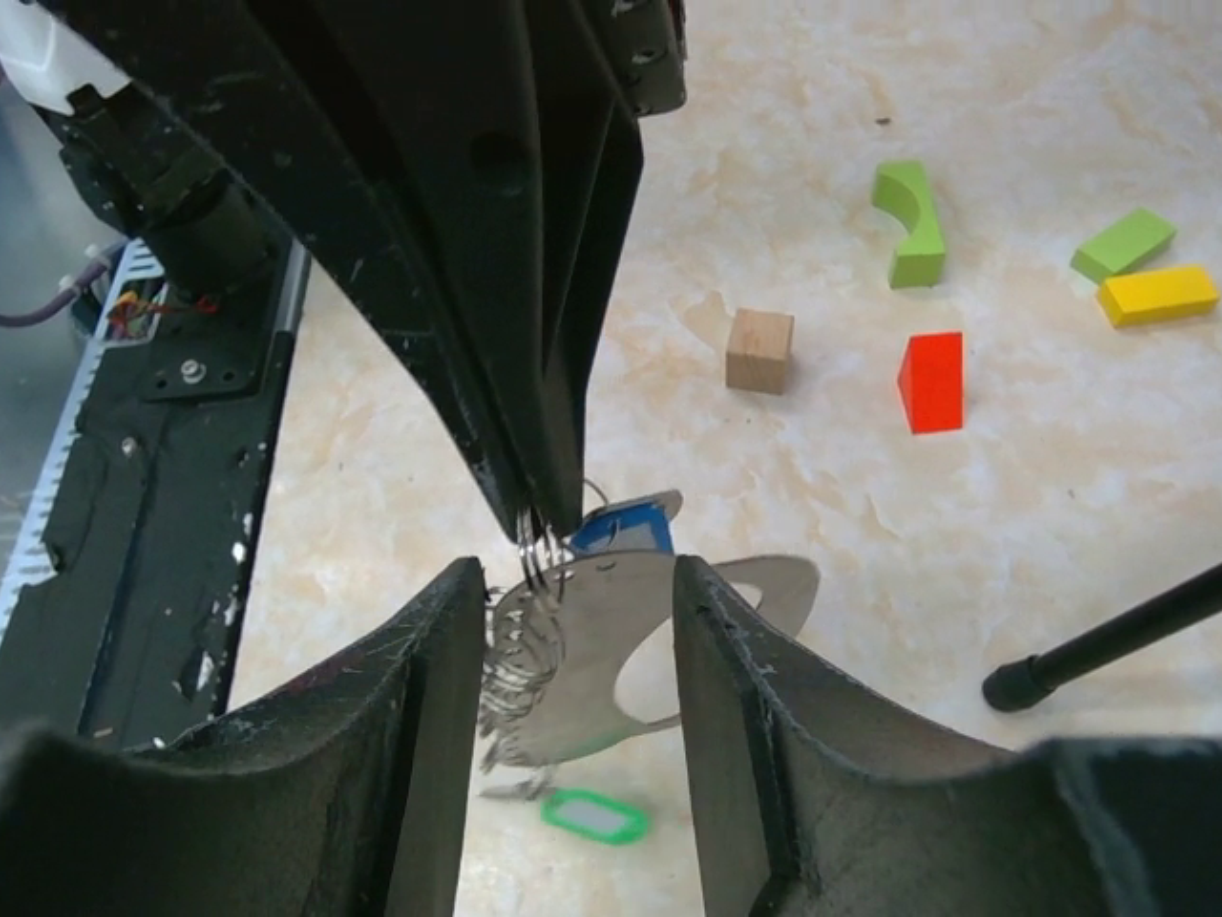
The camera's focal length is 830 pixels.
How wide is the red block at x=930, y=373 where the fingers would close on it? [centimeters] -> around 3.0 cm
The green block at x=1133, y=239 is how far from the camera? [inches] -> around 17.4 in
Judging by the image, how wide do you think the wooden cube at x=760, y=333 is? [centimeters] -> around 3.1 cm
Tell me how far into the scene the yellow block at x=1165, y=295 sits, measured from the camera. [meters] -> around 0.422 m
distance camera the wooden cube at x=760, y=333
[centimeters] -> around 41.6 cm
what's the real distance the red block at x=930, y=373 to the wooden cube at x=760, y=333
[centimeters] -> around 8.4 cm
